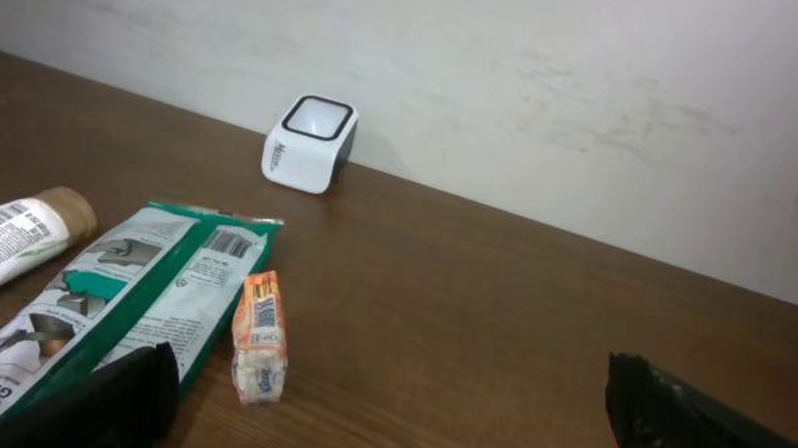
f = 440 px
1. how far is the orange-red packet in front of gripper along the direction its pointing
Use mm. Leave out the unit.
126
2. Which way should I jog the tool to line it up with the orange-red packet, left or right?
left
